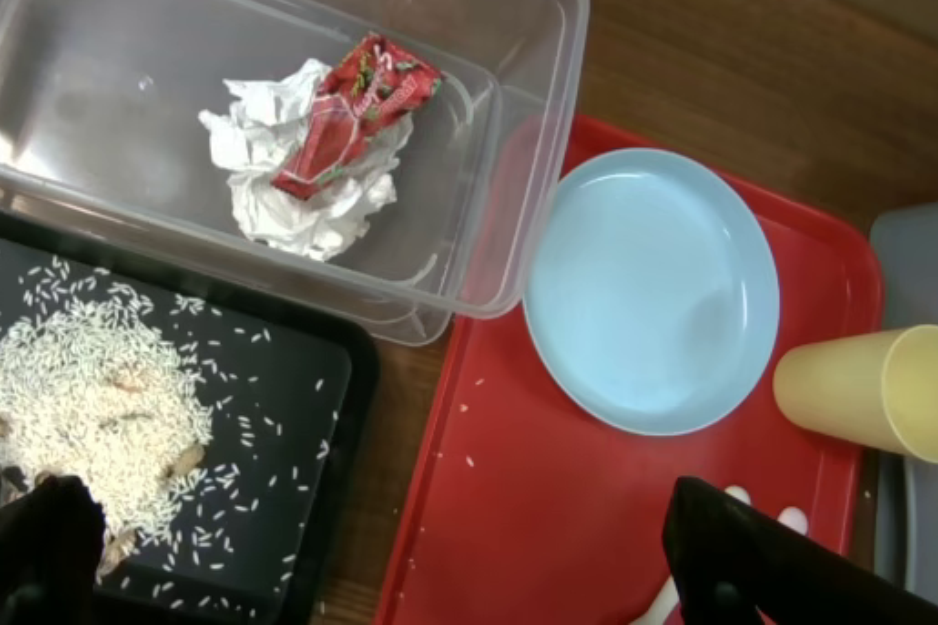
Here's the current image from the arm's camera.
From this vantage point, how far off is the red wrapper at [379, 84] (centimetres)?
35.2

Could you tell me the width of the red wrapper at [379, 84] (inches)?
1.6

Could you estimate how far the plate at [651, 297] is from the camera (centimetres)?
39.4

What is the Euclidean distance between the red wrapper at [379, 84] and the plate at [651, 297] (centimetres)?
22.5

